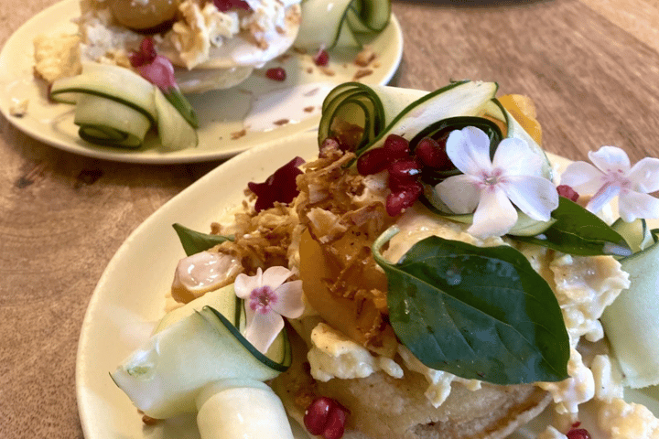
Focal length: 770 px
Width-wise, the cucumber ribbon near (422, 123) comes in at one inch.
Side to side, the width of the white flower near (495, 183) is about one inch.
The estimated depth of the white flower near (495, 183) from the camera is seven inches.
